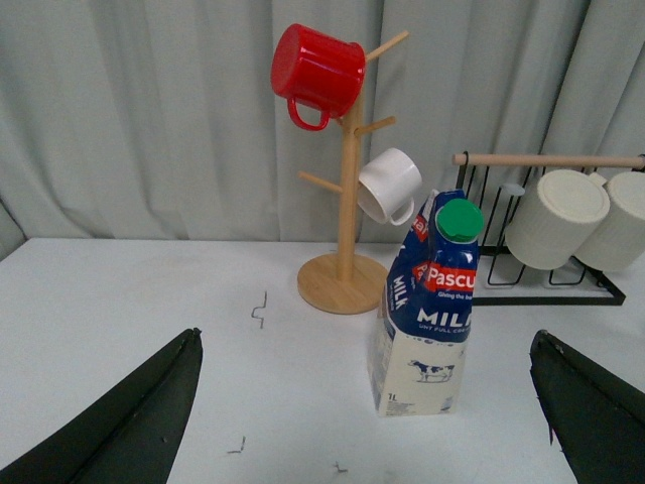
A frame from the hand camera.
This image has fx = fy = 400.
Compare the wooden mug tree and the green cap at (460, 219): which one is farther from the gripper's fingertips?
the wooden mug tree
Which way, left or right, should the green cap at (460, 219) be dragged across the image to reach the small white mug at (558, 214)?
right
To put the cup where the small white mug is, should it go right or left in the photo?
right
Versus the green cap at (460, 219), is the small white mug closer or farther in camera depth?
farther
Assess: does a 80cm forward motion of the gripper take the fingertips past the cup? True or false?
true
